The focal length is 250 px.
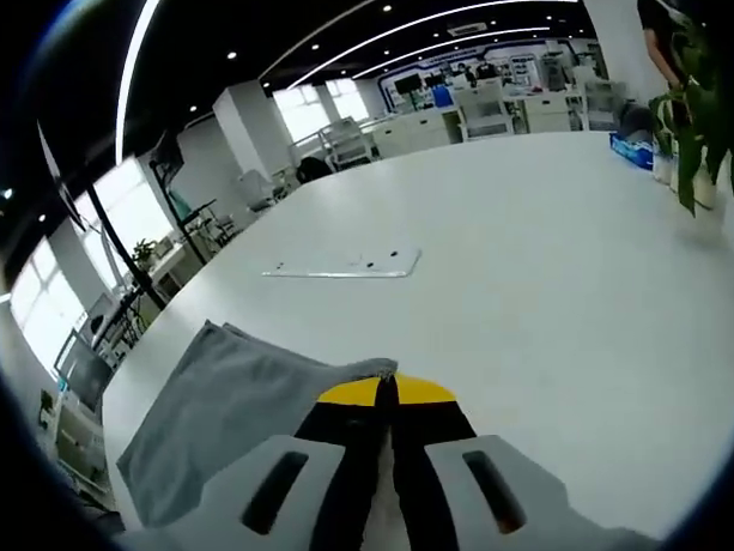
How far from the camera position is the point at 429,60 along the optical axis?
15.639ft

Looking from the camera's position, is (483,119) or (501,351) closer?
(501,351)

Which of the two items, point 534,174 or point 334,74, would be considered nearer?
point 534,174

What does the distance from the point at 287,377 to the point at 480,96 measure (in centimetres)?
271.2

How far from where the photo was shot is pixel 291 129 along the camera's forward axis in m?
4.778

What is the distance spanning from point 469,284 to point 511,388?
119 millimetres

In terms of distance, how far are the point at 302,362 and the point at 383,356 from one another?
0.086 m

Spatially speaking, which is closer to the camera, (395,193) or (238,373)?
(238,373)

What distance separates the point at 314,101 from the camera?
5.149m

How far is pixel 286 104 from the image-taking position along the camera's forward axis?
15.233 ft

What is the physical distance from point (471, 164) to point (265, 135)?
4471mm

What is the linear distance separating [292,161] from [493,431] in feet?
11.014

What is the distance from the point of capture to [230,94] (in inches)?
121.49

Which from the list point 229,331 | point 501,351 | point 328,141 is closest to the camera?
point 501,351

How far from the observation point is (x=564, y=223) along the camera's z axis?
239mm

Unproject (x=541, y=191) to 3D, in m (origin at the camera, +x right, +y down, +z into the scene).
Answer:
(0.272, -0.130, 0.313)

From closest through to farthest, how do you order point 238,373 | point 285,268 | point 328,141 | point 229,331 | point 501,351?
point 501,351
point 238,373
point 229,331
point 285,268
point 328,141

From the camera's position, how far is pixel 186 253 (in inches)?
73.62

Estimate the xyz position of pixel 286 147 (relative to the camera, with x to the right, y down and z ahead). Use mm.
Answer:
(-1532, -2364, 4173)

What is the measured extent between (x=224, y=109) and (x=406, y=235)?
4.930 metres

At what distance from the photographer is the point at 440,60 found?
465.2 centimetres

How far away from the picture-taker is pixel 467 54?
415.3cm

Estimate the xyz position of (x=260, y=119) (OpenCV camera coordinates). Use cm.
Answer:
(-196.3, -277.1, 365.2)
